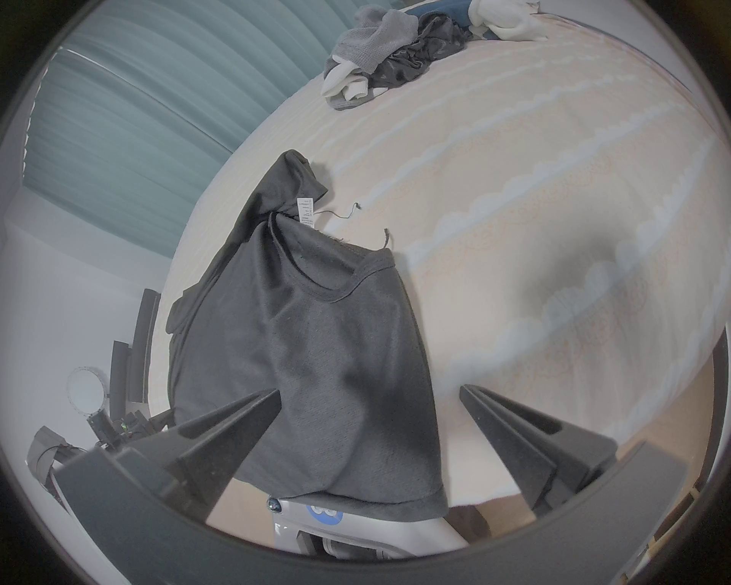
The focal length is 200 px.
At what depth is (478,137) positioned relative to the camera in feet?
0.408

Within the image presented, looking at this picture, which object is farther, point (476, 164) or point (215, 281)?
point (215, 281)

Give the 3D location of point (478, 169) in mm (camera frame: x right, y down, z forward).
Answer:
(84, -90, 118)

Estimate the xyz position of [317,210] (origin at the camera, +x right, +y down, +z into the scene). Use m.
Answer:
(-0.050, -0.086, 0.196)

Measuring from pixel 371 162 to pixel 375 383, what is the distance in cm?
19.6

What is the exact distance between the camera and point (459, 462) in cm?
7.7

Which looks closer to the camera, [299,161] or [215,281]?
[299,161]

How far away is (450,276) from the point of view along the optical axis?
10.9 cm

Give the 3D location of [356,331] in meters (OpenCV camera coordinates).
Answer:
(-0.005, 0.025, 0.125)

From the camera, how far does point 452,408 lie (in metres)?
0.088

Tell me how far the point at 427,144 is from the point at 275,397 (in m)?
0.221

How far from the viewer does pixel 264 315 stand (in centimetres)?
16.4

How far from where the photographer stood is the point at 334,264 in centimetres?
15.0

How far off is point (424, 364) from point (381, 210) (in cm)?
11.8

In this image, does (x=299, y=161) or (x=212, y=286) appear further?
(x=212, y=286)

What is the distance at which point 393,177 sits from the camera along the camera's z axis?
156mm

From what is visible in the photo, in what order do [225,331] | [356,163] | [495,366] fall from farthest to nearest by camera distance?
1. [225,331]
2. [356,163]
3. [495,366]

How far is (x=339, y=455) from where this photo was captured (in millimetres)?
103

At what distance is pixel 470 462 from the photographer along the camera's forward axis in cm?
7.5

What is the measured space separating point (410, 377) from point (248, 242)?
0.270 meters

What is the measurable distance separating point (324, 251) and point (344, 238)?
0.067ft

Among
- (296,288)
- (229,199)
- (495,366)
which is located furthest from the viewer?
(229,199)

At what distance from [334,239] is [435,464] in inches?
6.68
